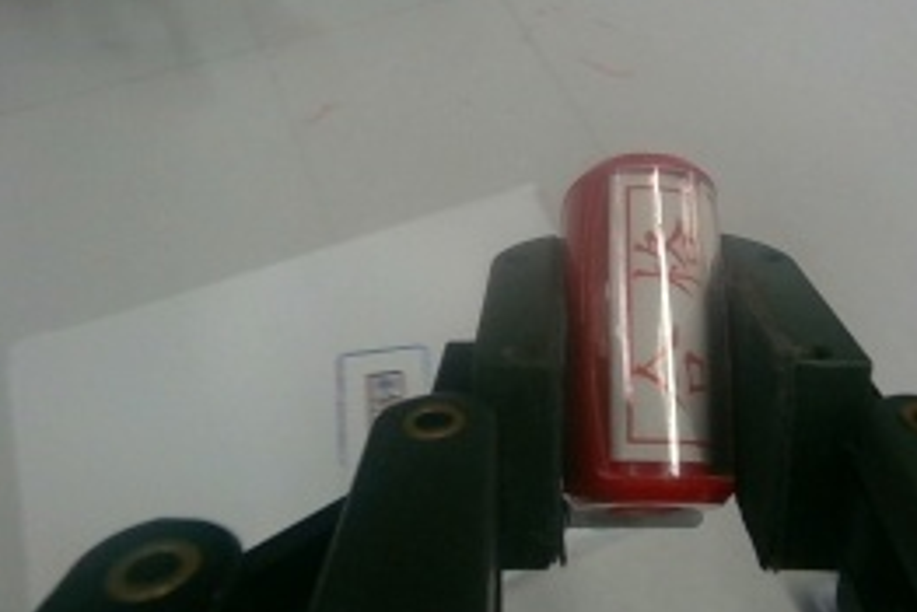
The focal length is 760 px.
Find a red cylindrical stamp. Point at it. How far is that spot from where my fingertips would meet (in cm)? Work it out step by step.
Where the fingertips would meet: at (629, 302), depth: about 11.2 cm
Red cylindrical stamp: at (645, 407), depth: about 8.5 cm
Ahead = object depth - fingertip depth = 8.5 - 11.2 = -2.7 cm
Right of the fingertips: about 0.0 cm
Down from the fingertips: about 1.0 cm
Straight-line distance = sqrt(ahead^2 + right^2 + down^2) = sqrt((-2.7)^2 + 0.0^2 + 1.0^2) = 2.9 cm
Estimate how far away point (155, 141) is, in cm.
24.7
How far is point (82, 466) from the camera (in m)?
0.19
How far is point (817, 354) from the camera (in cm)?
7.5
